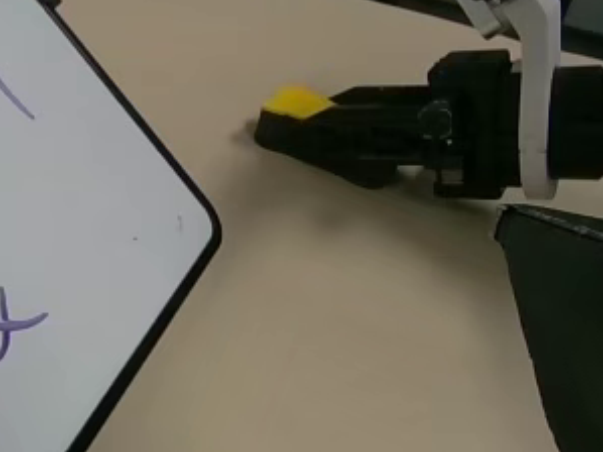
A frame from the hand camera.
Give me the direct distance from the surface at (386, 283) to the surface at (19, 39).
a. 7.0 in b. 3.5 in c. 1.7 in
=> a.
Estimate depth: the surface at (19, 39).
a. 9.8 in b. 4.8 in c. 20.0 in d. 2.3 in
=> a.
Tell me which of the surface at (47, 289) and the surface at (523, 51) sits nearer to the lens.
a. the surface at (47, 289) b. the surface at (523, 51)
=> a.
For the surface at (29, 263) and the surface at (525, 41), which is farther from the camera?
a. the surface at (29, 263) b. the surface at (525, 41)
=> b.
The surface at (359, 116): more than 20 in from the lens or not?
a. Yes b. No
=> b.
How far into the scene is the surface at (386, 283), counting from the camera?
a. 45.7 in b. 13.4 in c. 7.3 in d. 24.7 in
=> b.
